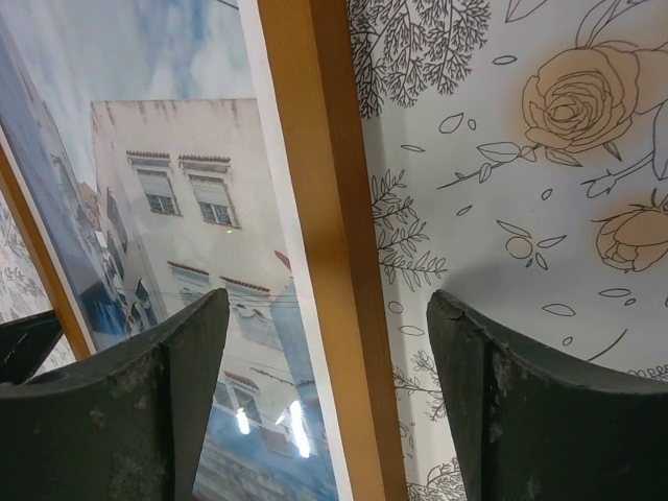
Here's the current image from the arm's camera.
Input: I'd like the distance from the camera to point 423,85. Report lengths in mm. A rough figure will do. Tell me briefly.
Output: Approximately 126 millimeters.
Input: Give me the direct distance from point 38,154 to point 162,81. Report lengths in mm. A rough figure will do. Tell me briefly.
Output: Roughly 158 millimeters in a straight line.
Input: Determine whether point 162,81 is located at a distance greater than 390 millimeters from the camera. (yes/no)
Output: no
